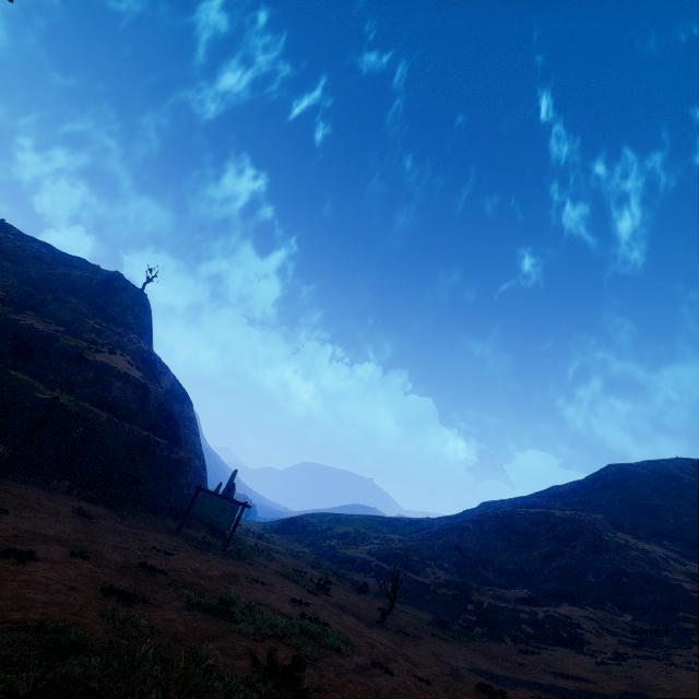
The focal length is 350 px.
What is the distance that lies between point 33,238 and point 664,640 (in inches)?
2487

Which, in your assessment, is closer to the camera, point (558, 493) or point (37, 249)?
point (37, 249)

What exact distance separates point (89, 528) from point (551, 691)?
14.3 m

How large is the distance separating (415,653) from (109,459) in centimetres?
1542

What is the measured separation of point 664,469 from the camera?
132 ft

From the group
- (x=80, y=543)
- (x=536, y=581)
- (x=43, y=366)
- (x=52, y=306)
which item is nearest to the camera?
(x=80, y=543)

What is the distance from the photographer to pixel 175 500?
21.3 m

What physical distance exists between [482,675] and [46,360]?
2441 cm

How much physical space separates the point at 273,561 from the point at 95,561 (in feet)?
46.9

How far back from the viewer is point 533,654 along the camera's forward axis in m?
15.0

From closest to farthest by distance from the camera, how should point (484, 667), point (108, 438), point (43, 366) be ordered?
point (484, 667)
point (108, 438)
point (43, 366)

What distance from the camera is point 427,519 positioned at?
5206 centimetres

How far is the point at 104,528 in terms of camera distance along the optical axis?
1127 centimetres

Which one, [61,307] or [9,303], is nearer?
[9,303]

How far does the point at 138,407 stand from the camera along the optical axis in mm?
22156

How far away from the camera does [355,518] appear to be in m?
52.8

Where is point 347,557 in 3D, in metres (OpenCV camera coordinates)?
(-0.14, 18.24, 30.64)

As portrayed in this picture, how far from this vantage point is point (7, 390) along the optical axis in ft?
48.7

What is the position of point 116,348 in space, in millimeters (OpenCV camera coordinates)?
(-19234, -45, 28828)

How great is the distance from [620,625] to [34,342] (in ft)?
114

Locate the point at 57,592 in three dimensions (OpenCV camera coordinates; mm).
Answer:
(-4526, 3764, 5414)

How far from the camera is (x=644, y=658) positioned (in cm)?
1400
